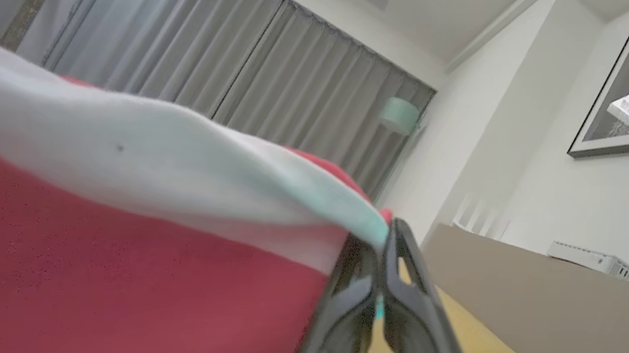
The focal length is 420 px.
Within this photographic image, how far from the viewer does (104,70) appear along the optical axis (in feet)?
12.55

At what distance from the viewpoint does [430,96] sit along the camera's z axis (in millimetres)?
3867

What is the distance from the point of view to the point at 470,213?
177.2cm

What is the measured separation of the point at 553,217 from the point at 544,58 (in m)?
0.84

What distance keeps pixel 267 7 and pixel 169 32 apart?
33.92 inches

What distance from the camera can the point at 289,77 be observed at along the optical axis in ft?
12.61

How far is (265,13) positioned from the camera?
3854 mm

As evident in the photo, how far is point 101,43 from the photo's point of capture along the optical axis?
150.86 inches

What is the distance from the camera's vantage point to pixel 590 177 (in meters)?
1.33

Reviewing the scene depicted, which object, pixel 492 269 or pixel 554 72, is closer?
pixel 492 269

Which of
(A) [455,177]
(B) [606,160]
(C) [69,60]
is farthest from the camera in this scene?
(C) [69,60]

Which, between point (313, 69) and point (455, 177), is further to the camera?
point (313, 69)

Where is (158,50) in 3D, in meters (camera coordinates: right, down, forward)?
(-1.308, -1.065, 3.837)

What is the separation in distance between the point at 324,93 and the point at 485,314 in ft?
9.95

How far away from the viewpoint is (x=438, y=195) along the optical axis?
2005 millimetres

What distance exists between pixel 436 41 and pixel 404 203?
5.510ft

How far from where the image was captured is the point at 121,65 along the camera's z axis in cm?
383.1

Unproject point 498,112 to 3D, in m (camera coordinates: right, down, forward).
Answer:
(0.838, -0.298, 1.844)

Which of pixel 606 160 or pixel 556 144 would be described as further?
pixel 556 144

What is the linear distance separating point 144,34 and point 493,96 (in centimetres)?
305.6

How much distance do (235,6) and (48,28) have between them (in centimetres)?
144.7

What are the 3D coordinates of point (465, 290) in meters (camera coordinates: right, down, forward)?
(0.461, 0.351, 1.218)

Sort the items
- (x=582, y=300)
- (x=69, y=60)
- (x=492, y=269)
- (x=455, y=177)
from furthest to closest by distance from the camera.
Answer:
(x=69, y=60), (x=455, y=177), (x=492, y=269), (x=582, y=300)
